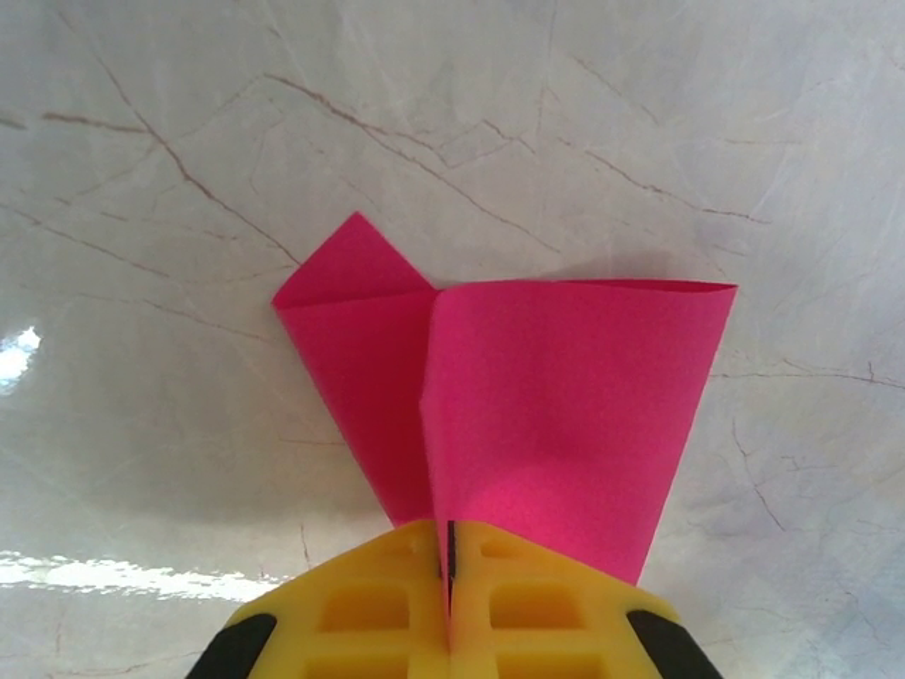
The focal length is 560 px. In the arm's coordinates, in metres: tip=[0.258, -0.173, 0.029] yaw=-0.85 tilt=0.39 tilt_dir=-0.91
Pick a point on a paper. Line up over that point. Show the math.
Paper: at (523, 406)
Where the gripper would land: (428, 512)
Gap right in the image ≈ 0.018 m
Gap up in the image ≈ 0.019 m
Image right, in the arm's axes = (cos(yaw), sin(yaw)) = (cos(-0.85), sin(-0.85)) = (0.660, -0.751)
Image up, in the arm's axes = (-sin(yaw), cos(yaw)) = (0.751, 0.660)
Move = gap right * image right + gap up * image up = 0.018 * (0.660, -0.751) + 0.019 * (0.751, 0.660) = (0.026, -0.001) m
Target = tip + move = (0.258, -0.173) + (0.026, -0.001) = (0.284, -0.174) m
Distance to move = sqrt(0.026^2 + (-0.001)^2) = 0.026 m
Lined up before the move (within 0.02 m)? 0.026 >= 0.02, so no
